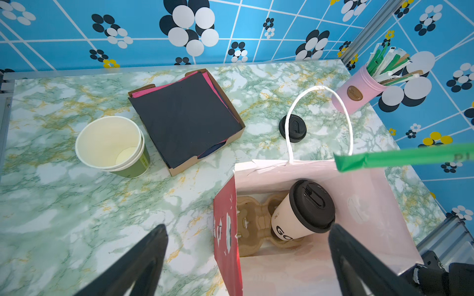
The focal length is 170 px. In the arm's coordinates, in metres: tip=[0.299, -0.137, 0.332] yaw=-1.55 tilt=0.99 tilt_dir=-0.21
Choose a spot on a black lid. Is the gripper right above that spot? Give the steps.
Black lid: pixel (311, 202)
Where the gripper would land: (198, 233)
Gap right in the image ≈ 0.158 m
Gap up in the image ≈ 0.039 m
Image right, in the arm's axes = (cos(yaw), sin(yaw)) = (cos(-1.55), sin(-1.55)) = (0.021, -1.000)
Image up, in the arm's axes = (-sin(yaw), cos(yaw)) = (1.000, 0.021)
Move = gap right × image right + gap up × image up = 0.158 × (0.021, -1.000) + 0.039 × (1.000, 0.021) = (0.042, -0.157) m
New position = tip + move = (0.299, -0.137) + (0.042, -0.157) = (0.341, -0.294) m
Distance to move = √(0.042² + (-0.157)²) = 0.163 m
Lined up (within 0.02 m)? 0.163 ≥ 0.02, so no
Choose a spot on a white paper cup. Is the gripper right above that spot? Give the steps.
White paper cup: pixel (109, 143)
Where the gripper would land: (198, 233)
Gap right in the image ≈ -0.184 m
Gap up in the image ≈ 0.139 m
Image right, in the arm's axes = (cos(yaw), sin(yaw)) = (cos(-1.55), sin(-1.55)) = (0.021, -1.000)
Image up, in the arm's axes = (-sin(yaw), cos(yaw)) = (1.000, 0.021)
Move = gap right × image right + gap up × image up = -0.184 × (0.021, -1.000) + 0.139 × (1.000, 0.021) = (0.135, 0.187) m
New position = tip + move = (0.299, -0.137) + (0.135, 0.187) = (0.434, 0.050) m
Distance to move = √(0.135² + 0.187²) = 0.231 m
Lined up (within 0.02 m)? 0.231 ≥ 0.02, so no
